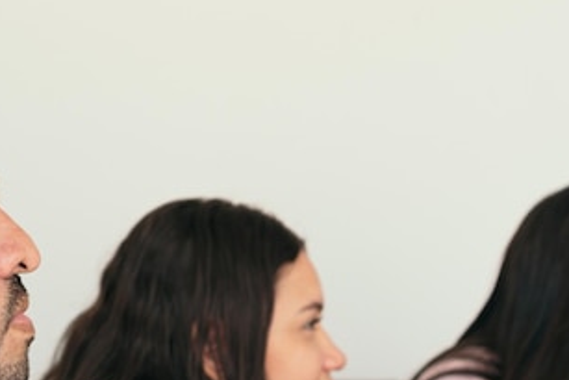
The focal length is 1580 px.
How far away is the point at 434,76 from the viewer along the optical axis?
3.02 m

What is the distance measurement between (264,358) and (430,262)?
46.2 inches

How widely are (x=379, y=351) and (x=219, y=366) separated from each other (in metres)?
1.19

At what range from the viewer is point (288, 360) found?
191 centimetres

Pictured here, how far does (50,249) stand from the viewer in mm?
2786

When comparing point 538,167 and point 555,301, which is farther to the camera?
point 538,167

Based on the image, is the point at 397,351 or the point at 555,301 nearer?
the point at 555,301

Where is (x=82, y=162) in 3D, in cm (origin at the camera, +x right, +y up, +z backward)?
(-36, 5, -280)

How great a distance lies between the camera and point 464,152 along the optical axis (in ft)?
9.95

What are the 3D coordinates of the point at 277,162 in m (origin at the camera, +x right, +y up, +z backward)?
(-0.01, 0.05, -2.91)

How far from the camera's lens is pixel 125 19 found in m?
2.84

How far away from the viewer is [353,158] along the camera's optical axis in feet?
9.69

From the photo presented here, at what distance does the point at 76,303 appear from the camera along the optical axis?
2792mm

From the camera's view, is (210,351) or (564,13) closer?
(210,351)

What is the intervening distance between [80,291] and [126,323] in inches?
37.1

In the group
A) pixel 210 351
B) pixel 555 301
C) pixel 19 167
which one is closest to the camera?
pixel 210 351

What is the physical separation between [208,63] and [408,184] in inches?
17.5

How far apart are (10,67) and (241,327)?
3.50 feet

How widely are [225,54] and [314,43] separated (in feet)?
0.57

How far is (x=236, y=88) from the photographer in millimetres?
2897

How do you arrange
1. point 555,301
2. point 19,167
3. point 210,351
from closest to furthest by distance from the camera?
point 210,351 < point 555,301 < point 19,167

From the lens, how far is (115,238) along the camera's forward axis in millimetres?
2825

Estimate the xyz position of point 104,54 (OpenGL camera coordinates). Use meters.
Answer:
(-0.32, 0.24, -2.82)
